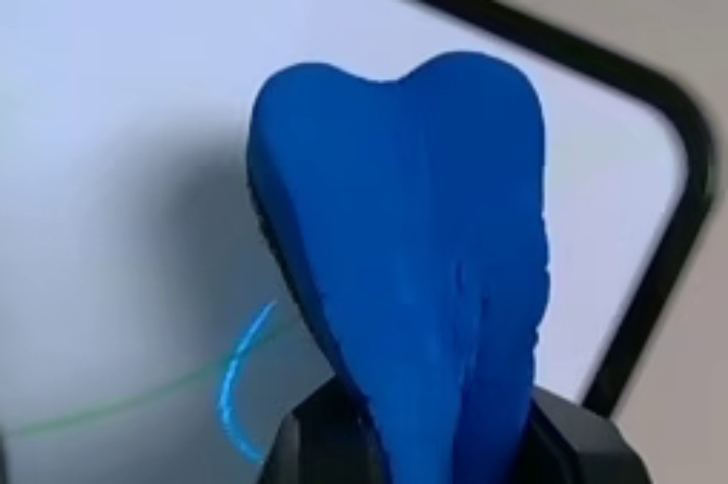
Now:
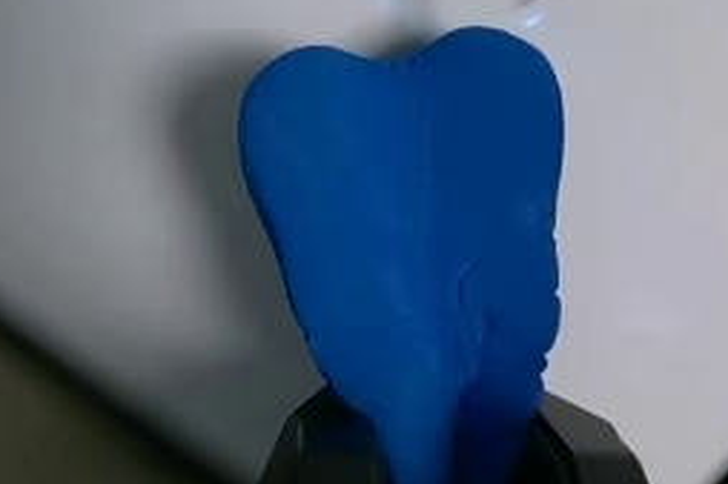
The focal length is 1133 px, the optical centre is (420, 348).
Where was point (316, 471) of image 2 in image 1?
on the gripper
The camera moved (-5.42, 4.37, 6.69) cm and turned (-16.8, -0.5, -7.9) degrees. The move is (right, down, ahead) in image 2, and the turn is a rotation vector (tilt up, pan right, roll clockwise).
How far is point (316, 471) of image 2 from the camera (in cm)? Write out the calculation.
Match in image 1: it moves with the camera, so can't triangulate
Estimated depth: about 10.8 cm
